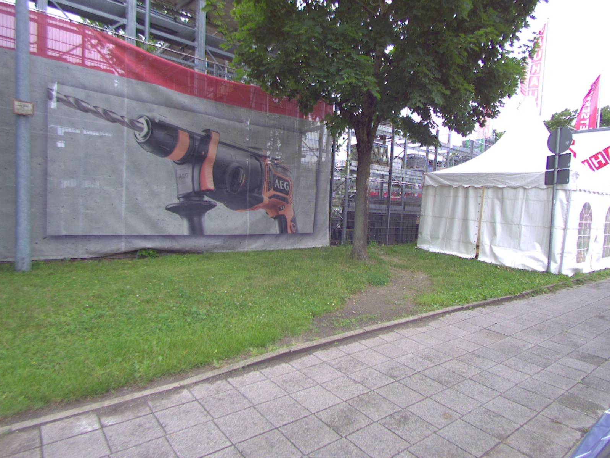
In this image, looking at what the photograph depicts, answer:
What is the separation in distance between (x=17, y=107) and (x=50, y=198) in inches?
61.6

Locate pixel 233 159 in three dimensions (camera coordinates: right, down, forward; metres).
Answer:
(-1.64, -1.53, 8.67)

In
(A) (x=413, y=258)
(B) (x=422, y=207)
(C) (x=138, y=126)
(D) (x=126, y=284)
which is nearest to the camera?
(D) (x=126, y=284)

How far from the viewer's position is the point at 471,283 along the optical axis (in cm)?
664

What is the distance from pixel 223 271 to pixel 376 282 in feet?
8.61

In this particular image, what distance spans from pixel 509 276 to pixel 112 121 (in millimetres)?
8302

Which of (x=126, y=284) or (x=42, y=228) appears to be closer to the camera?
(x=126, y=284)

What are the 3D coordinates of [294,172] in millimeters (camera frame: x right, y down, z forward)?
(-271, -1394, 9731)

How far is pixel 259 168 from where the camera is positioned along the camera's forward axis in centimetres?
910

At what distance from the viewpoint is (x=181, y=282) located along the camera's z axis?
5643mm

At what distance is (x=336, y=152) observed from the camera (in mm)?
10672

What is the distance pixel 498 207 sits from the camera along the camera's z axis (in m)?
9.77

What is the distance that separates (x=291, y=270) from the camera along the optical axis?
6.78 m

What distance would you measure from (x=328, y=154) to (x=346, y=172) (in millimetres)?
894

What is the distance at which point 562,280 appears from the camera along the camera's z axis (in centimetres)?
769

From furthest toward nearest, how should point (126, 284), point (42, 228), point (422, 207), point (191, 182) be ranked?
point (422, 207), point (191, 182), point (42, 228), point (126, 284)

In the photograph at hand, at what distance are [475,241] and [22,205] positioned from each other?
11.9m

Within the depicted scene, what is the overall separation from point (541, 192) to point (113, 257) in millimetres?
9598

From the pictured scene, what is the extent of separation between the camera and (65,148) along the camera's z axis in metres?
6.73

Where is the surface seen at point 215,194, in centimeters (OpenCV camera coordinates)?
(-200, -74, 852)

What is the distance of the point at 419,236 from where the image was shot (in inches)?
460

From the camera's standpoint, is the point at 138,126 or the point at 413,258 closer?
the point at 138,126

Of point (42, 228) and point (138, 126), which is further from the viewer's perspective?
point (138, 126)
